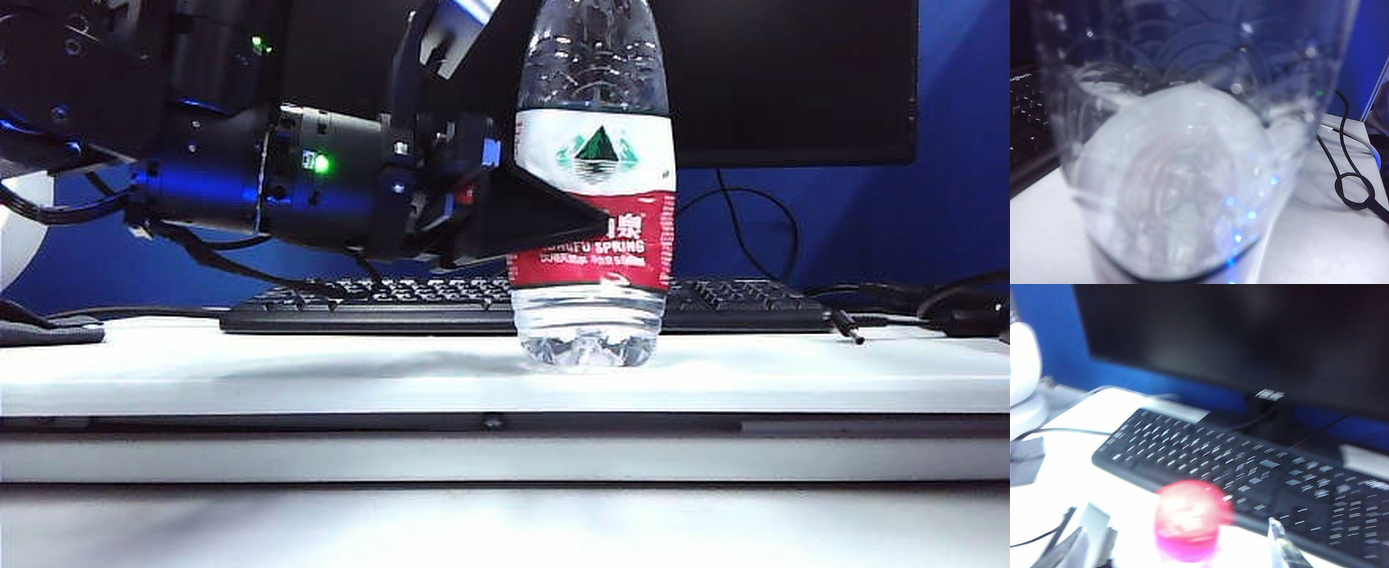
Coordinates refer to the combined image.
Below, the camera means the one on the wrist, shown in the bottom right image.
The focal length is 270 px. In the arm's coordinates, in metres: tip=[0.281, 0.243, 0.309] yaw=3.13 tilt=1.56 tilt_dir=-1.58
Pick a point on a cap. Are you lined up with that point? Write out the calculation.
Cap: pixel (1188, 520)
Going straight down, the gripper lands at: (1178, 551)
Offset right in the image ≈ 0.003 m
Offset up in the image ≈ 0.010 m
Image right, in the arm's axes = (cos(yaw), sin(yaw)) = (cos(3.13), sin(3.13)) = (-1.000, 0.012)
Image up, in the arm's axes = (-sin(yaw), cos(yaw)) = (-0.012, -1.000)
Move = offset right × image right + offset up × image up = 0.003 × (-1.000, 0.012) + 0.010 × (-0.012, -1.000) = (-0.003, -0.010) m
Target = tip + move = (0.281, 0.243) + (-0.003, -0.010) = (0.278, 0.233) m
Length of the move = √((-0.003)² + (-0.010)²) = 0.010 m
Lined up (within 0.02 m)? 0.010 < 0.02, so yes
